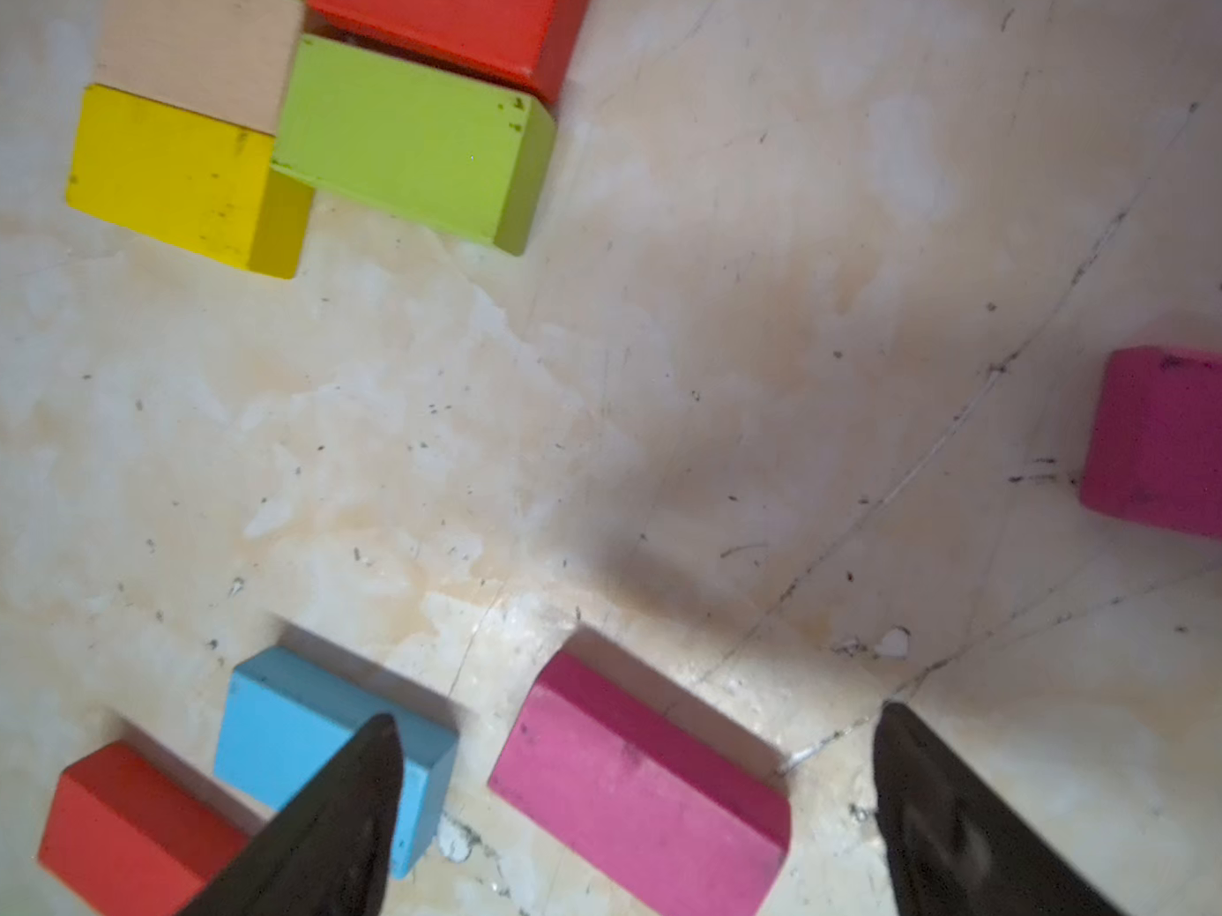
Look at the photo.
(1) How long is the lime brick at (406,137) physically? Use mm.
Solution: about 63 mm
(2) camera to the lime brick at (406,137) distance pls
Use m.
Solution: about 0.131 m
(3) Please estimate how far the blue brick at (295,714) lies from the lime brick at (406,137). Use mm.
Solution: about 130 mm
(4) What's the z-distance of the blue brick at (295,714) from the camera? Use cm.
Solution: about 14.4 cm
